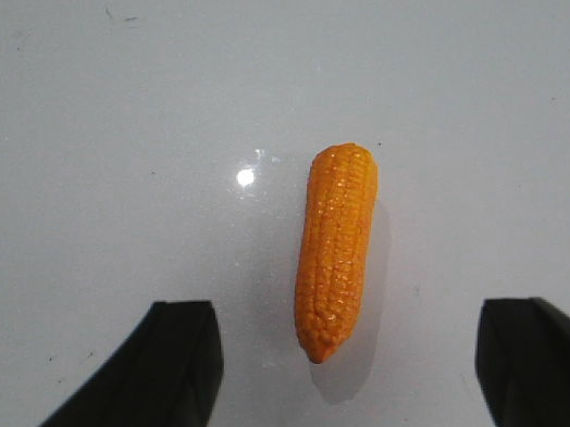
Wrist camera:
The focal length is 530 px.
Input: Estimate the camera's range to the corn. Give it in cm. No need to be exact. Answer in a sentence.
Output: The depth at the corn is 32 centimetres.
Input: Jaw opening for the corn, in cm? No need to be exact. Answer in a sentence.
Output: The true width of the corn is 4 centimetres.
